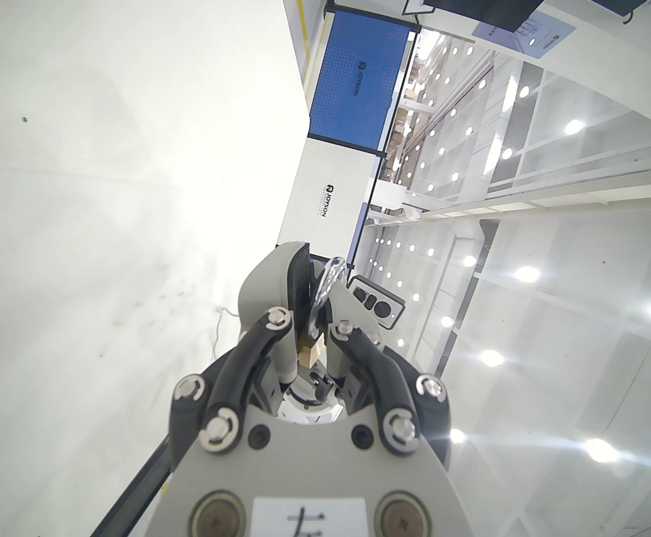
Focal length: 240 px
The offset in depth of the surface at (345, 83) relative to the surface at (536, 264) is -10.8 feet.
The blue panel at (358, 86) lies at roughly 9.2 feet from the camera.
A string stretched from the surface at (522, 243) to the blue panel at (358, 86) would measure 21.6 feet.
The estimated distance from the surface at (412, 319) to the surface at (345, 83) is 27.2 feet.
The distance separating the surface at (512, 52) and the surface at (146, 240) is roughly 13.8 feet.
